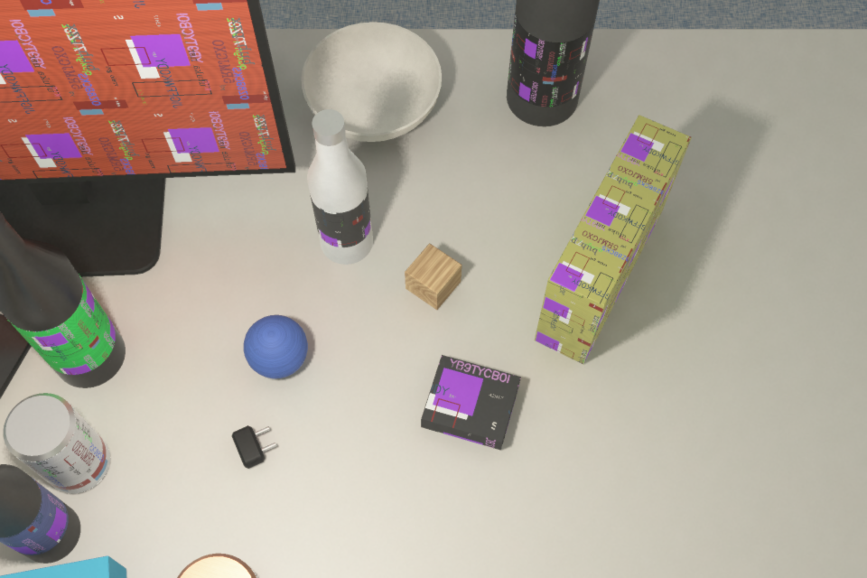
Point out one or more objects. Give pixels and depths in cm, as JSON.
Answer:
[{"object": "cube", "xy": [433, 276], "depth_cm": 109.7}, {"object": "box", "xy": [610, 238], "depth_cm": 99.6}]

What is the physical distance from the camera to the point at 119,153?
107.2 centimetres

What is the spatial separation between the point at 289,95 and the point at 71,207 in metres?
0.289

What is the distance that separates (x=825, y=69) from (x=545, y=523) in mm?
676

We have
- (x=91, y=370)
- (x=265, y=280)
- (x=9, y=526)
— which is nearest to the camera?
(x=9, y=526)

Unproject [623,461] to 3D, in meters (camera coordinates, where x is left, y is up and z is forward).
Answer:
(-0.195, -0.177, 1.054)

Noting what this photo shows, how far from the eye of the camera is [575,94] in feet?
3.944

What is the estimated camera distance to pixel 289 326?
3.459ft

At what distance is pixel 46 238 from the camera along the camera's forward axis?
115.6 centimetres

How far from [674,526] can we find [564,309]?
0.244 meters

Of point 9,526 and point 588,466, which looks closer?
point 9,526

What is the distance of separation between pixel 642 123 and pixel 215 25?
439mm

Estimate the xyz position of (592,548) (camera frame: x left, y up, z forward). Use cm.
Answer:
(-15.8, -25.7, 101.5)

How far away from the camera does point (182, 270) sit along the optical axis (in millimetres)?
1149

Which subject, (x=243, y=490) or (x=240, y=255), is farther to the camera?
(x=240, y=255)

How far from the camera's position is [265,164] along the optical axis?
1104 millimetres

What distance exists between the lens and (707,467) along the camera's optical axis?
105.1 centimetres

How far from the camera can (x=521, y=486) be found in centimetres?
104.2
